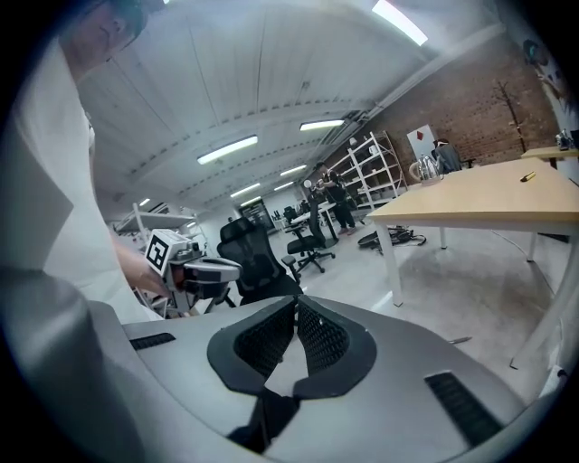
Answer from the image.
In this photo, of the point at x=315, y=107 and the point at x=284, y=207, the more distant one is the point at x=284, y=207.
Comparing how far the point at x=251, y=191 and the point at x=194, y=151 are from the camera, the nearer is the point at x=194, y=151.
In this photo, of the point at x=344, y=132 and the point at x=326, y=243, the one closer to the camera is the point at x=326, y=243.
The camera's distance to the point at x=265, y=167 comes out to 14.8ft.
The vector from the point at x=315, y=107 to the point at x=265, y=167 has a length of 9.1ft.
